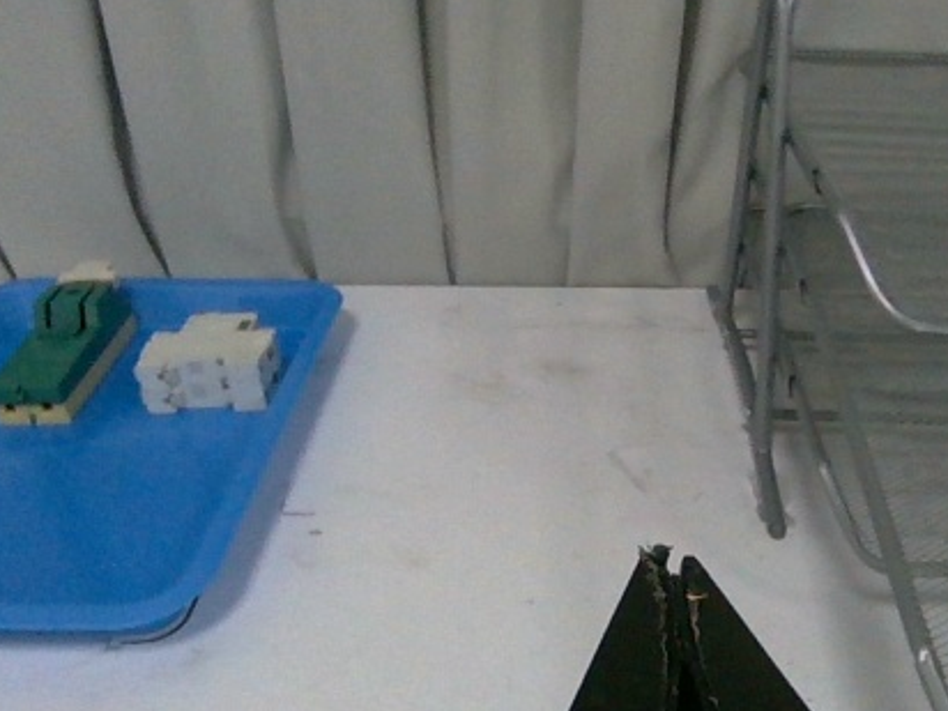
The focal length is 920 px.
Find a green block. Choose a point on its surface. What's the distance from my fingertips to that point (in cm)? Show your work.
Where the fingertips would meet: at (652, 554), depth: about 10.2 cm
Green block: at (63, 350), depth: about 57.2 cm
Ahead = object depth - fingertip depth = 57.2 - 10.2 = 47.0 cm
Right of the fingertips: about -32.8 cm
Down from the fingertips: about -2.8 cm
Straight-line distance = sqrt(ahead^2 + right^2 + down^2) = sqrt(47.0^2 + (-32.8)^2 + (-2.8)^2) = 57.4 cm
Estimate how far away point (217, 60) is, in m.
0.599
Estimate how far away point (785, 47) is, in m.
0.450
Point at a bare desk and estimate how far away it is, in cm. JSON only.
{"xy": [507, 488], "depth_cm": 50.8}
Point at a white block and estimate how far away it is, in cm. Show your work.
Position in the image: (208, 364)
Edges: (136, 363), (279, 360)
Size in pixels = sqrt((279 - 136)^2 + (363 - 360)^2) = 143 px
Real size: about 8.3 cm
Depth = focal length * real size / size in pixels = 920 * 8.3 / 143 = 53.4 cm
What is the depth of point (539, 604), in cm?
43.6
